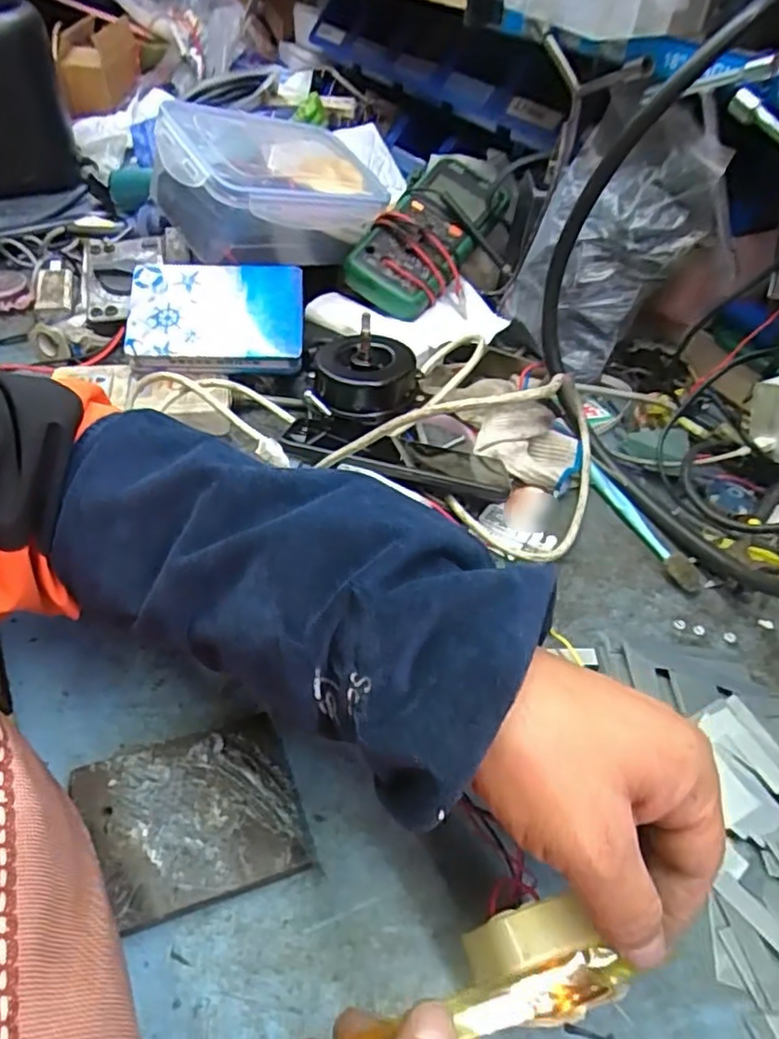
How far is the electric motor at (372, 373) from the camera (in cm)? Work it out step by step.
Edge pixels: (367, 313), (367, 420)
Physical size: about 8.5 cm
Apparent size = 420 - 313 = 107 px
Focal length: about 640 px
Distance = focal length * physical size / apparent size = 640 * 8.5 / 107 = 50.8 cm
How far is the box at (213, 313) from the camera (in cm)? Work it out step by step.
Edge pixels: (127, 318), (303, 322)
Physical size: about 15.2 cm
Apparent size = sqrt((303 - 127)^2 + (322 - 318)^2) = 176 px
Distance = focal length * physical size / apparent size = 640 * 15.2 / 176 = 55.3 cm
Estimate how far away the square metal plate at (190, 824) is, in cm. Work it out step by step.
Edge pixels: (94, 849), (291, 777)
Physical size: about 10.5 cm
Apparent size = sqrt((291 - 94)^2 + (849 - 777)^2) = 210 px
Distance = focal length * physical size / apparent size = 640 * 10.5 / 210 = 32.0 cm
